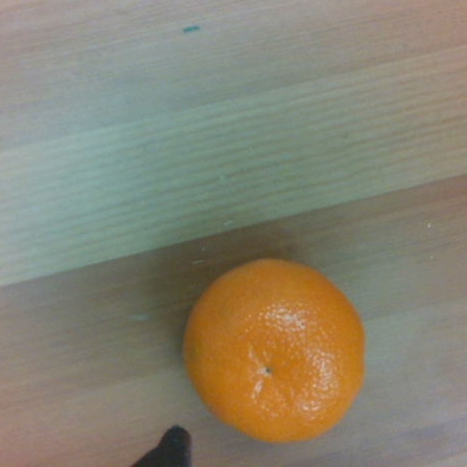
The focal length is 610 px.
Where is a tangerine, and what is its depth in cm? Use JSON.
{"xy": [275, 351], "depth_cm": 15.6}
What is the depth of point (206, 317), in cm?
16.5
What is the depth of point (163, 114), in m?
0.189
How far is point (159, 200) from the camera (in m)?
0.190
